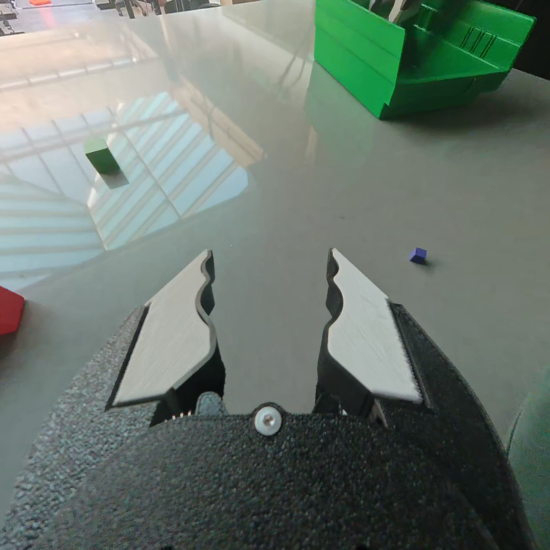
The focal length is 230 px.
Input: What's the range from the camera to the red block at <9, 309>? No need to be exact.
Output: 18 cm
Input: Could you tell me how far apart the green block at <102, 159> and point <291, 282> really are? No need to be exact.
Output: 27 cm
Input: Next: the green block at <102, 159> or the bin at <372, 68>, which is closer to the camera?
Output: the green block
